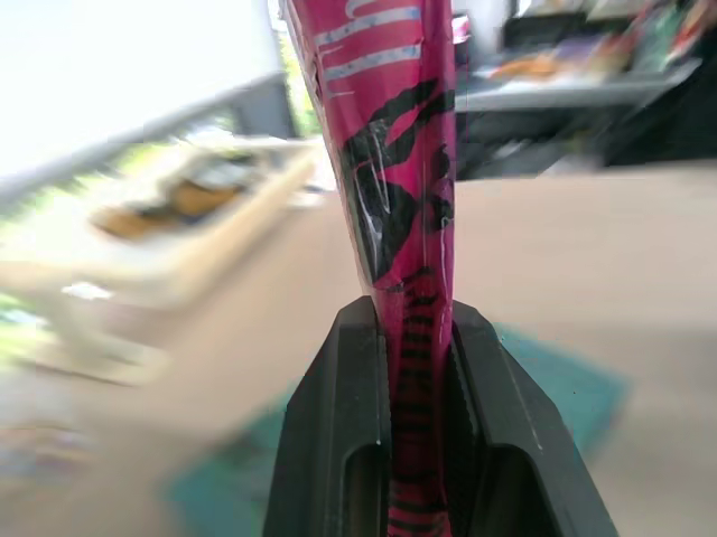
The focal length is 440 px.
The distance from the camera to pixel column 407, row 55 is 0.064 meters.
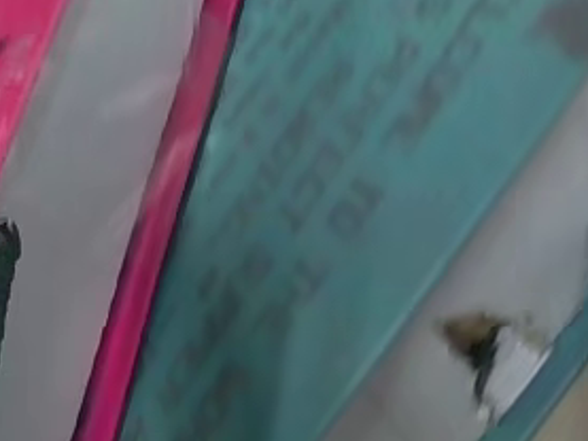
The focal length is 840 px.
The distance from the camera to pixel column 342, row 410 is 0.093 meters.
